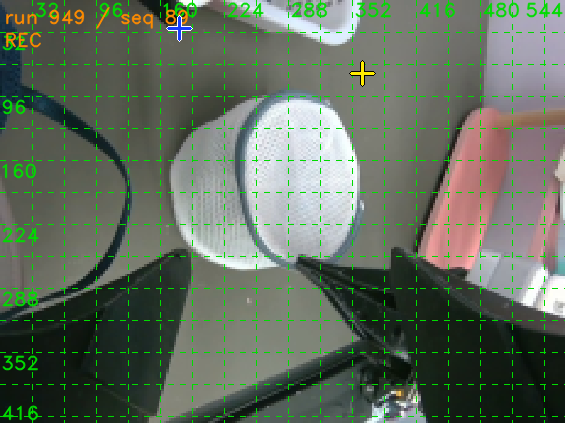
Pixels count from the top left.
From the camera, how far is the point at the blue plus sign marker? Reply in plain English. That's 350 mm.
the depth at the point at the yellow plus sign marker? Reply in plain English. Estimated at 503 mm.
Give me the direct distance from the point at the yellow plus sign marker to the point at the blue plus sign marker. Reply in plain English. About 268 mm apart.
